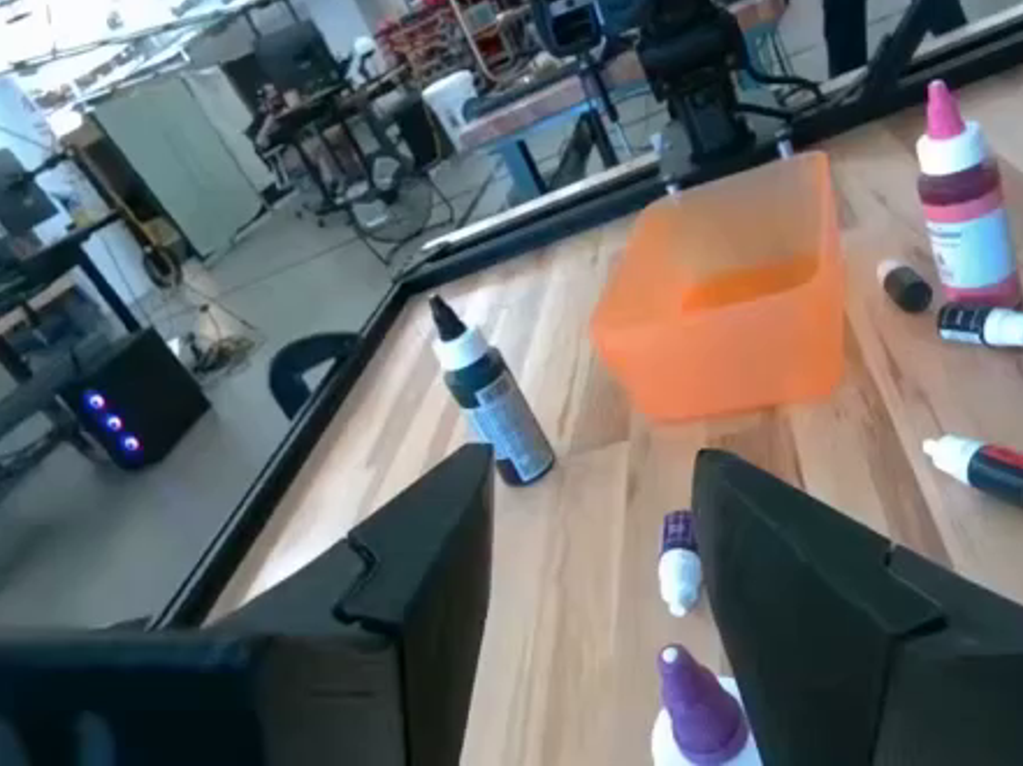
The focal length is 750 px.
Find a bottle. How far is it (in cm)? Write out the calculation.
Location: (479, 379)
Edge pixels: (432, 298), (537, 479)
Span in the image = sqrt((537 - 432)**2 + (479 - 298)**2) = 209 px
Actual span ~ 11.8 cm
Depth = focal length * actual span / span in the image = 750 * 11.8 / 209 = 42.3 cm
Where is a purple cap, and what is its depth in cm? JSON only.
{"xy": [710, 730], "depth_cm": 14.2}
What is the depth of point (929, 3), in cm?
63.7
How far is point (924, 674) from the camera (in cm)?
5.7
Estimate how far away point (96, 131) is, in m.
4.568
